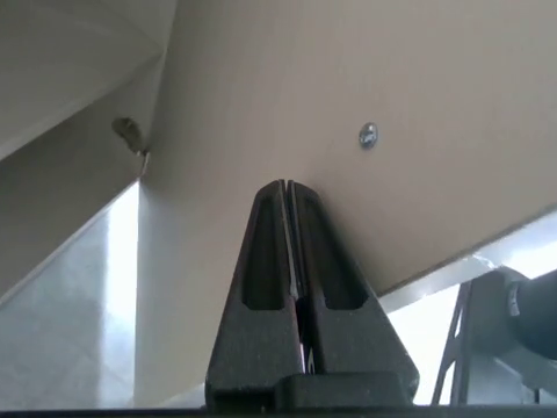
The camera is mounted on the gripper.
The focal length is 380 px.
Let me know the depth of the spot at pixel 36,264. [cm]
48.3 centimetres

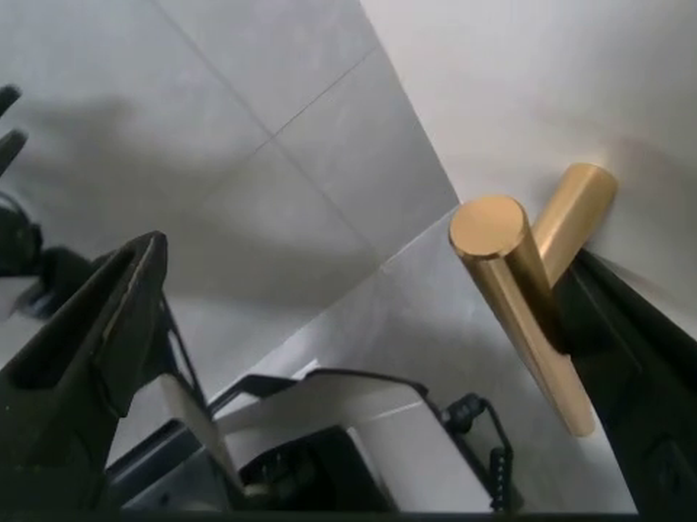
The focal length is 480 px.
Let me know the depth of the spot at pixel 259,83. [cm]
57.7 centimetres

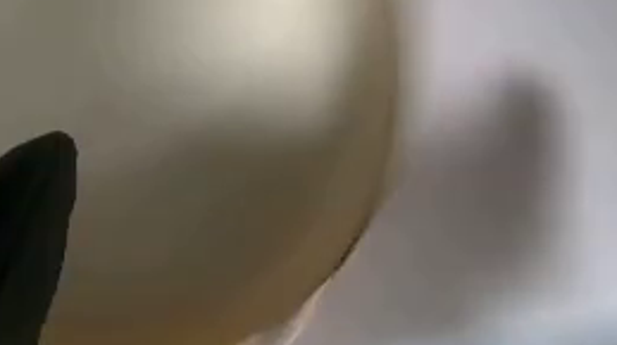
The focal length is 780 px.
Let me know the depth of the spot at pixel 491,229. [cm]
39.5 centimetres

